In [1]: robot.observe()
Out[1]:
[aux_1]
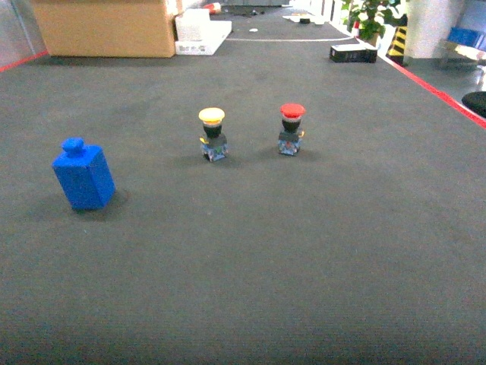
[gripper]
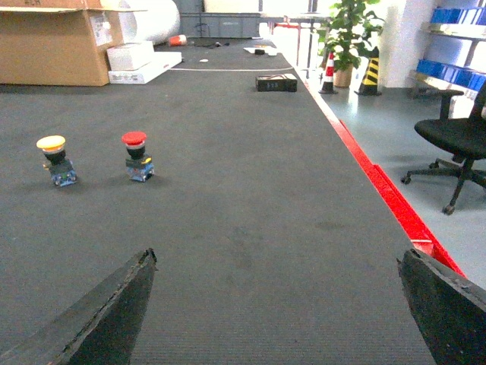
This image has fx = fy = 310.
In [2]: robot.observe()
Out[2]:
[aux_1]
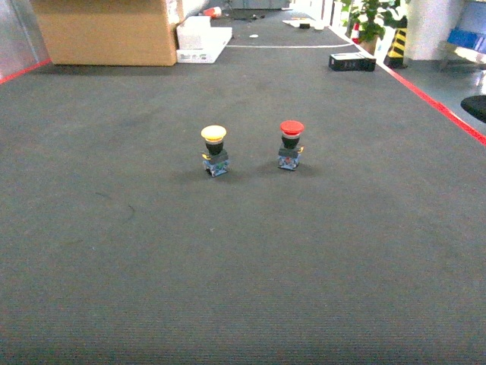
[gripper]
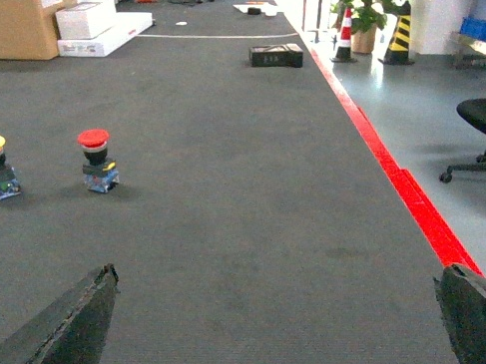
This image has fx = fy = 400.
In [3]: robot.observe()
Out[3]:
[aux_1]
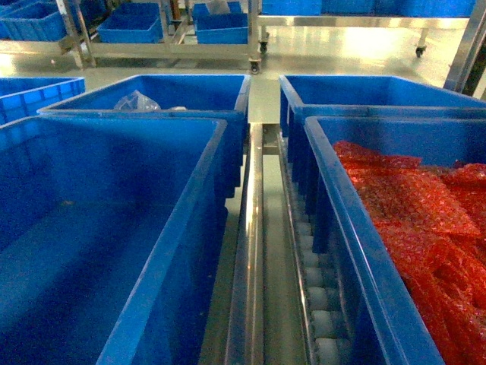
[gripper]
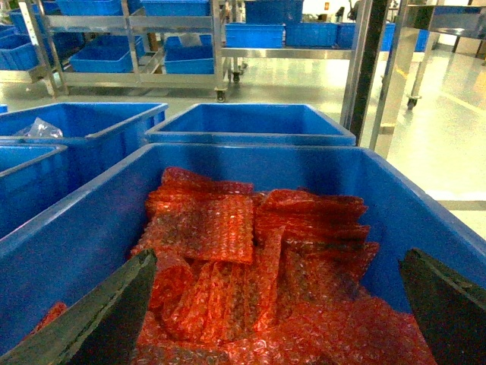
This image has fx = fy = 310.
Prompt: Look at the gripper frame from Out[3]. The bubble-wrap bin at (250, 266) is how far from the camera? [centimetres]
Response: ~33 cm

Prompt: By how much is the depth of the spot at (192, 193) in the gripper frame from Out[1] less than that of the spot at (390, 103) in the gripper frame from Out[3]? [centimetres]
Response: 21 cm

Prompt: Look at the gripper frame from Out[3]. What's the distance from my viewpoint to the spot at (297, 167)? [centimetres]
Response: ~49 cm

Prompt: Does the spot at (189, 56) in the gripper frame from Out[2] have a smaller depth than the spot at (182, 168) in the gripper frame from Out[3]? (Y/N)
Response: N

